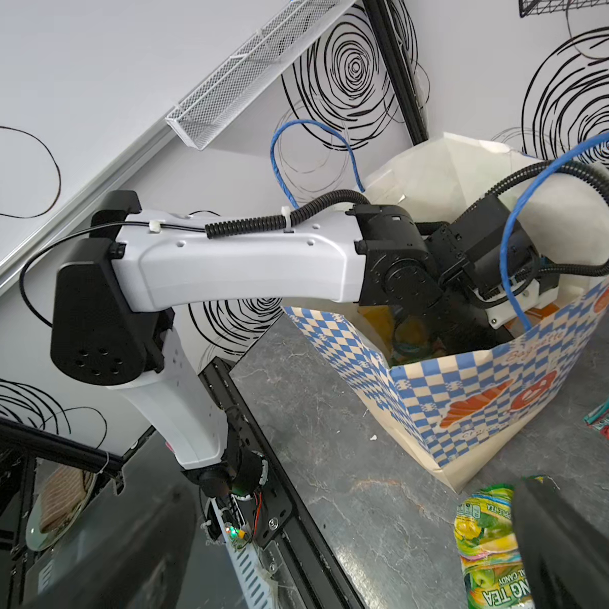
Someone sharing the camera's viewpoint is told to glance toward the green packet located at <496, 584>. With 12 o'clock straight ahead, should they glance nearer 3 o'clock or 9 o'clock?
3 o'clock.
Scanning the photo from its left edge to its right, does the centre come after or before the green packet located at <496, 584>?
Before.
